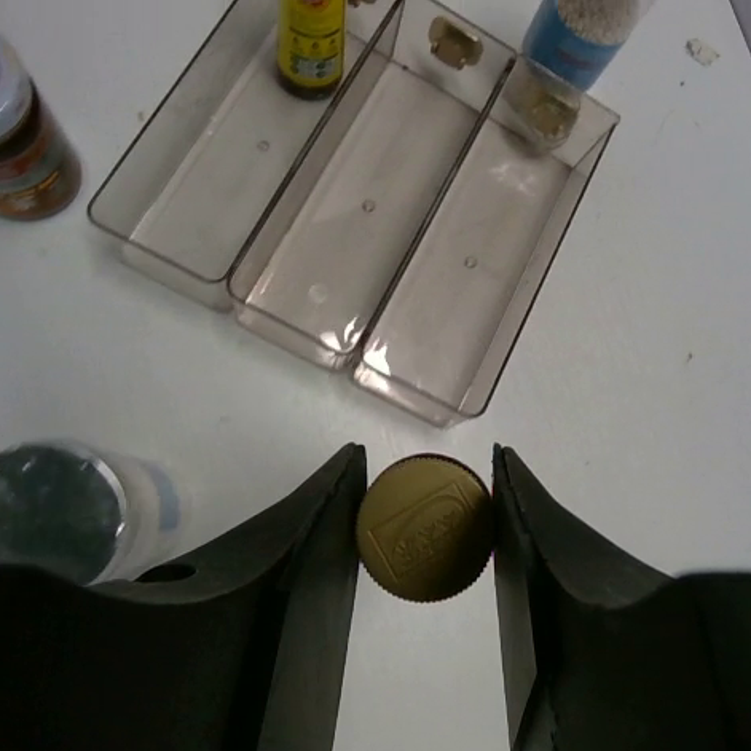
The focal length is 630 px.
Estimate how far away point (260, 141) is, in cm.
40.9
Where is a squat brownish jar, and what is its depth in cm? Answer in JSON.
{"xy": [11, 158], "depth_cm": 30.7}
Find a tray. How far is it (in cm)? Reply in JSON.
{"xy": [377, 228], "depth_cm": 42.0}
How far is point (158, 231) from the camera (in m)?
0.383
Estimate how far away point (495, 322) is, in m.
0.431
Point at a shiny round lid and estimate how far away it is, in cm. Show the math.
Location: (426, 520)
Endpoints: (425, 456), (425, 601)
Span in the image = 601 - 456 = 145 px
True span ≈ 2.8 cm
Depth = focal length · true span / span in the image = 630 · 2.8 / 145 = 12.2 cm
